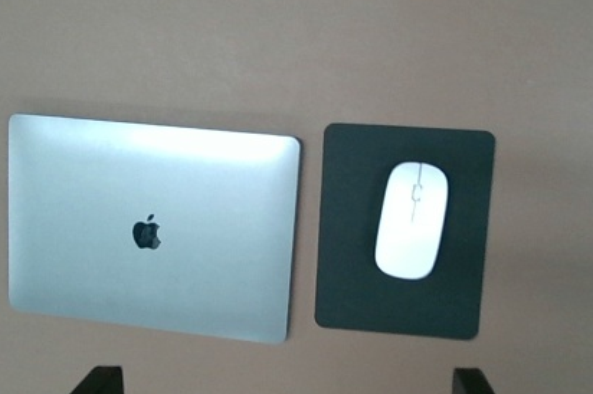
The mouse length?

Roughly 0.12 meters.

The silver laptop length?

Roughly 0.31 meters.

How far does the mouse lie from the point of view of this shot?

Roughly 0.53 meters.

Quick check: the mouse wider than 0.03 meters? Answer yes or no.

Yes.

